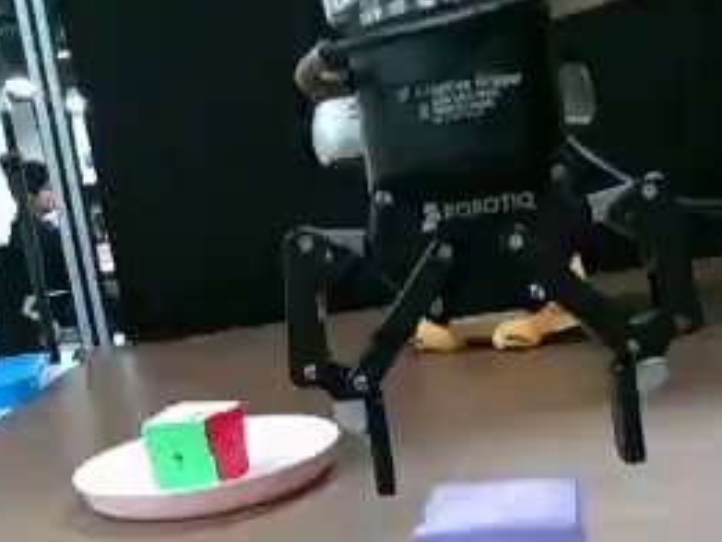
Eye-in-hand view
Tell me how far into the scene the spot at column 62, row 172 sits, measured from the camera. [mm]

Approx. 1513 mm.

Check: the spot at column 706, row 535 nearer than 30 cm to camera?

No.

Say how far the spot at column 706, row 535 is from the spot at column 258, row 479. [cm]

Approx. 27.1 cm.

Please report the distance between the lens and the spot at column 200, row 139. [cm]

Approx. 152.0 cm.

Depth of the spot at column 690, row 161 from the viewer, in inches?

Approx. 60.7 in.

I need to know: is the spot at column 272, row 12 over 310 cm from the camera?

No.

